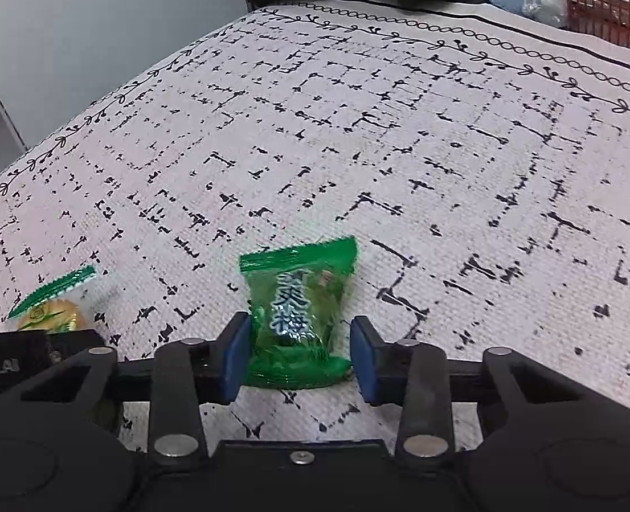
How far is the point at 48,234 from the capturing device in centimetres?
25.4

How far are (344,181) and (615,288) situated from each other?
14.5 centimetres

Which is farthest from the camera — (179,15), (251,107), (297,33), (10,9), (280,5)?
(179,15)

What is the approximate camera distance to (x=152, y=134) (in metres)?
0.300

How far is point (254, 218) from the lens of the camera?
8.62 inches

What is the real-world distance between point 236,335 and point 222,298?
0.080 m

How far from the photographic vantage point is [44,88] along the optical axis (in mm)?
1006

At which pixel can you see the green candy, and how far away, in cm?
(298,307), 14.3 cm

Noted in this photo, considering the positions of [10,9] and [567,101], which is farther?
[10,9]

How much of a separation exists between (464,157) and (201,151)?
16.2 cm

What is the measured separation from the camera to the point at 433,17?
1.063 ft

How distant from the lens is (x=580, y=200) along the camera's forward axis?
18.1 cm

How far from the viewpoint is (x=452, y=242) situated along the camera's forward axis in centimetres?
18.4

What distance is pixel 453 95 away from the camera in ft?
0.814

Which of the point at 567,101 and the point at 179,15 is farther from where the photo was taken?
the point at 179,15

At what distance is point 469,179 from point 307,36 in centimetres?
22.5

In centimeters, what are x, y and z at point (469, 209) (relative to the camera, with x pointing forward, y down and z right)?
(19.3, -2.1, 7.4)

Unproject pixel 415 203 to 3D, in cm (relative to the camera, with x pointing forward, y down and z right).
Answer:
(20.1, -2.5, 4.9)
